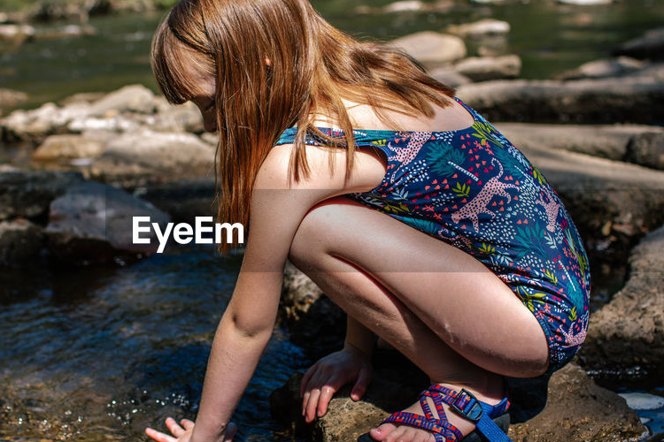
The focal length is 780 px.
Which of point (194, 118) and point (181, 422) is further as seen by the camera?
point (194, 118)

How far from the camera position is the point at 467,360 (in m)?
1.85

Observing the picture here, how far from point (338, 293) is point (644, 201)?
194 centimetres

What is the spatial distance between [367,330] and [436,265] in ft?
1.44

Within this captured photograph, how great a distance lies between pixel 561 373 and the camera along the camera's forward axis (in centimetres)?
213

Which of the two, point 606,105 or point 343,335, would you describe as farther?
point 606,105

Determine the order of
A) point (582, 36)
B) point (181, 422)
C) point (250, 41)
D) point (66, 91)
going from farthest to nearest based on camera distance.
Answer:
point (582, 36) → point (66, 91) → point (181, 422) → point (250, 41)

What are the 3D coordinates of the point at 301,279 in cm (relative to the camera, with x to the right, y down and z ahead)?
(-11, 21, 271)

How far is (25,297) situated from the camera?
304cm

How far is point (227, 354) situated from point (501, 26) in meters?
9.14

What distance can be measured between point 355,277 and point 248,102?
1.52ft

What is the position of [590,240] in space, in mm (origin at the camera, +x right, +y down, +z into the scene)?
(1066, 80, 3311)

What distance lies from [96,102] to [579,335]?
5512 mm

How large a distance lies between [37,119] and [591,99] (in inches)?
154

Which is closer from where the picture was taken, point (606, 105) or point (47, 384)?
point (47, 384)

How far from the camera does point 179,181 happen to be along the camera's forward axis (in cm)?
420

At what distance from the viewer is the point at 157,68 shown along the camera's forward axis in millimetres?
1753

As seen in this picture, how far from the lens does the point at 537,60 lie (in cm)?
814

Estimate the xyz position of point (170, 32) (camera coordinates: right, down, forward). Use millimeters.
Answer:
(-359, -419, 1706)

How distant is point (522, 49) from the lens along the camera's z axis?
8867 millimetres

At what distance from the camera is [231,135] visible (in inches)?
67.2

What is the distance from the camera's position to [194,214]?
12.3 feet

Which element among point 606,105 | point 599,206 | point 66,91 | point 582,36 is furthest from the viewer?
point 582,36
